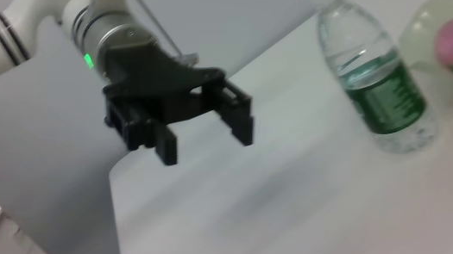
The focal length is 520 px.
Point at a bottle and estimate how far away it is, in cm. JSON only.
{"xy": [373, 75], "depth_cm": 45.6}
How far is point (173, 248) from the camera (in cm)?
57.2
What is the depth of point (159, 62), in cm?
43.9
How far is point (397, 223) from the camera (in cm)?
41.9
